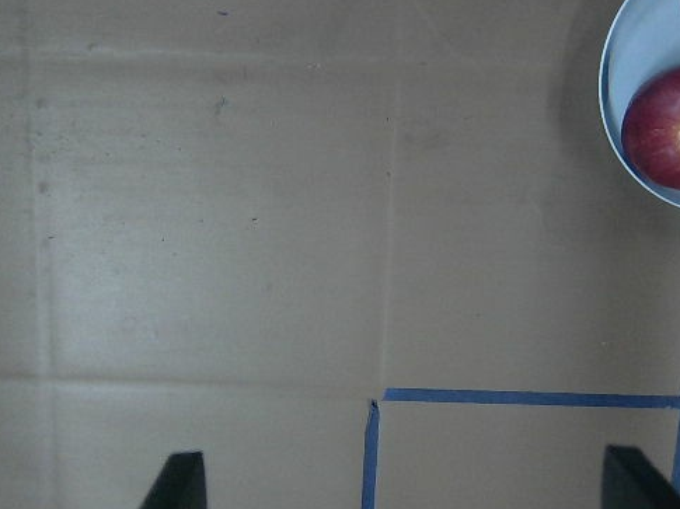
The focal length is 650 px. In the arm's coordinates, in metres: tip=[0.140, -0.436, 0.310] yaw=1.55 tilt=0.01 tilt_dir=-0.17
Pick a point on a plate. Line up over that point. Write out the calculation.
Plate: pixel (649, 41)
Where the gripper would land: (371, 266)
Gap right in the image ≈ 0.192 m
Gap up in the image ≈ 0.155 m
Image right, in the arm's axes = (cos(yaw), sin(yaw)) = (cos(1.55), sin(1.55)) = (0.021, 1.000)
Image up, in the arm's axes = (-sin(yaw), cos(yaw)) = (-1.000, 0.021)
Move = gap right × image right + gap up × image up = 0.192 × (0.021, 1.000) + 0.155 × (-1.000, 0.021) = (-0.151, 0.195) m
New position = tip + move = (0.140, -0.436) + (-0.151, 0.195) = (-0.011, -0.241) m
Distance to move = √((-0.151)² + 0.195²) = 0.247 m
Lined up before the move (within 0.02 m)? 0.247 ≥ 0.02, so no
